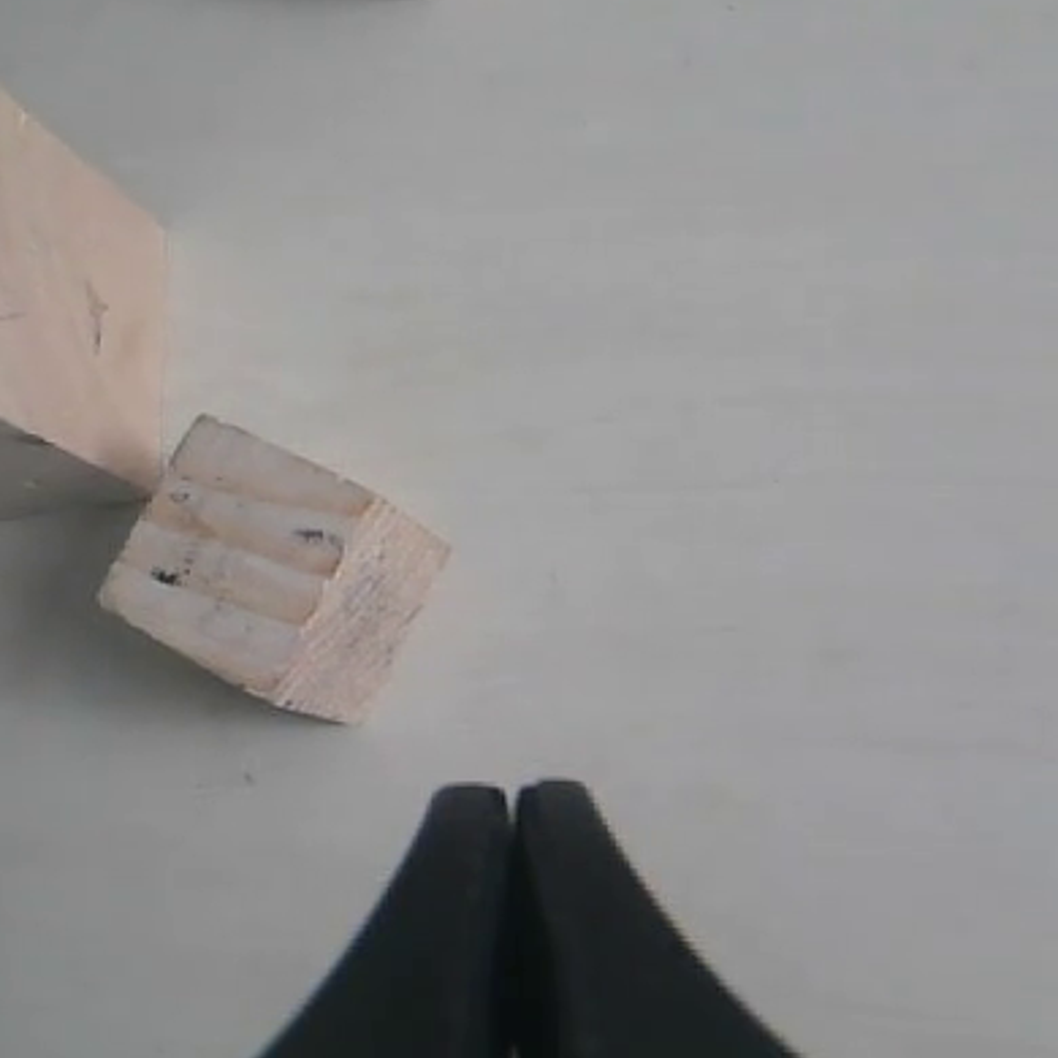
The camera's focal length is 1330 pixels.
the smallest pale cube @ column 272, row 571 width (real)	2.6 inches
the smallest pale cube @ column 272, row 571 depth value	11.2 inches
